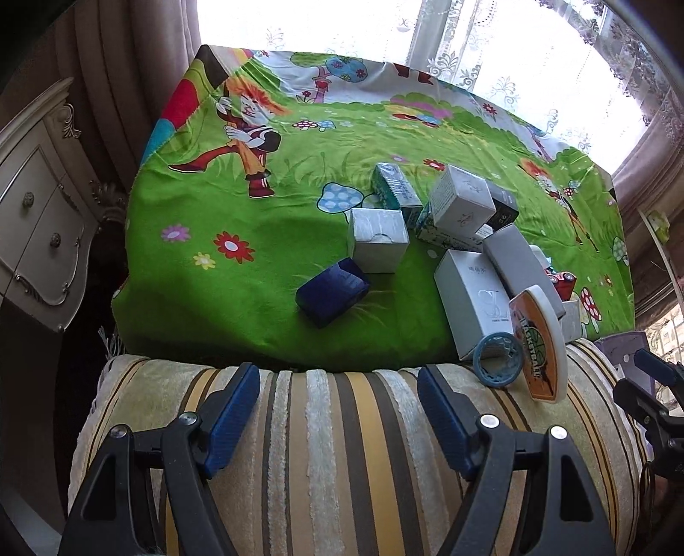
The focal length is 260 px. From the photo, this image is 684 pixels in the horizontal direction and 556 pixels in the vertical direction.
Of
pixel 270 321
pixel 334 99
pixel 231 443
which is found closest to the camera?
pixel 231 443

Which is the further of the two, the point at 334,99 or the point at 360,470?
the point at 334,99

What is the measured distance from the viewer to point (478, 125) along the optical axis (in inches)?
17.94

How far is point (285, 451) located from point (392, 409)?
2.16 inches

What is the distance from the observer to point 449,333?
20.3 cm

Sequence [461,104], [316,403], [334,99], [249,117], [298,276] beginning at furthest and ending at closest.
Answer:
[461,104] > [334,99] > [249,117] > [298,276] > [316,403]

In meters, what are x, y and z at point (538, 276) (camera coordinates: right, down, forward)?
(0.156, -0.015, 0.161)

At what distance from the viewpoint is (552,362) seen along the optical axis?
0.099 m

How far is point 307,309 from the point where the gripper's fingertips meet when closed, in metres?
0.062

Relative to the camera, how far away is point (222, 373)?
14.2cm

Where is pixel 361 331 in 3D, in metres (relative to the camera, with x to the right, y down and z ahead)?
(0.018, 0.026, 0.196)

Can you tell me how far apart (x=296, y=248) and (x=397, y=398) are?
0.491 feet

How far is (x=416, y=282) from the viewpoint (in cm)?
22.1

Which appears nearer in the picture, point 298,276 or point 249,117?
point 298,276

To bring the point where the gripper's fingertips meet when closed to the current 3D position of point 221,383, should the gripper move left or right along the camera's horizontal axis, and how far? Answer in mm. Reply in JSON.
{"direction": "left", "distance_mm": 63}

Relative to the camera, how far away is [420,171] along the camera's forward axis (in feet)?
1.009

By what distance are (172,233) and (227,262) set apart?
0.175 feet

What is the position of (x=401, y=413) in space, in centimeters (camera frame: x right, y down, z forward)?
(3.2, 5.7, 11.8)

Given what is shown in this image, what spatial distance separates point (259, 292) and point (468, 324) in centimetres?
15.7

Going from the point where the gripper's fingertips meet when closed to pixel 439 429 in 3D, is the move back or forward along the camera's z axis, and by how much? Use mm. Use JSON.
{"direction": "back", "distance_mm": 46}

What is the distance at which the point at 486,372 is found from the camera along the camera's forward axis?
15.0 centimetres

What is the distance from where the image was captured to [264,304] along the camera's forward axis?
19.2 centimetres

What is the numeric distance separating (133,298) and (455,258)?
0.259 meters

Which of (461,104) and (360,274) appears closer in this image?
(360,274)

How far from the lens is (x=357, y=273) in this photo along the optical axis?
0.193 m

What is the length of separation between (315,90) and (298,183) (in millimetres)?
319

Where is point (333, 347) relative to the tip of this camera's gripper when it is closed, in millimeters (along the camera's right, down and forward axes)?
(-2, 2, 59)
